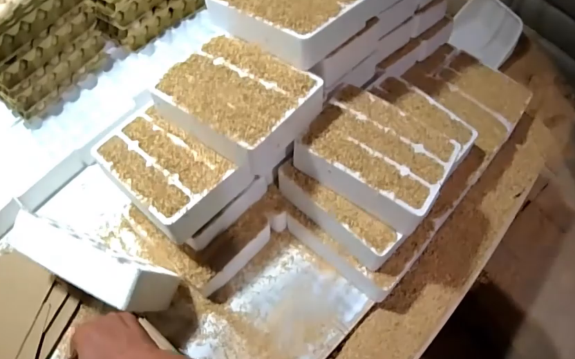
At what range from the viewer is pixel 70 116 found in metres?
0.95

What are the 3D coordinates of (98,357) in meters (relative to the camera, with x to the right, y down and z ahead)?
(-0.190, 0.176, 0.370)

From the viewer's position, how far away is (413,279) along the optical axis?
2.615ft

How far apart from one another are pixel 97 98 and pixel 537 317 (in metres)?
1.55

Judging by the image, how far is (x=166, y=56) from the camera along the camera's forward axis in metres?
1.07

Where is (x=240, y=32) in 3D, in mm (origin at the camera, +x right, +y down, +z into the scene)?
(-78, -262, 719)

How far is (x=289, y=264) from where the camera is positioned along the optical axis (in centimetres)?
80.2

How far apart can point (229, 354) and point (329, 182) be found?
349mm

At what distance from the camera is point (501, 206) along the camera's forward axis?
0.91 m

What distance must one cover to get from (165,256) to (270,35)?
435 mm

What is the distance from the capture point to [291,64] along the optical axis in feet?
2.26

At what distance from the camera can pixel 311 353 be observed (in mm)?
705

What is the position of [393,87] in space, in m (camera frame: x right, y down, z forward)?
(0.224, -0.198, 0.864)

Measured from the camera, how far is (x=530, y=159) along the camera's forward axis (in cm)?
95.7

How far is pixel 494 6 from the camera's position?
1.90 m

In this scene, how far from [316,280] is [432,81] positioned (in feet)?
1.90
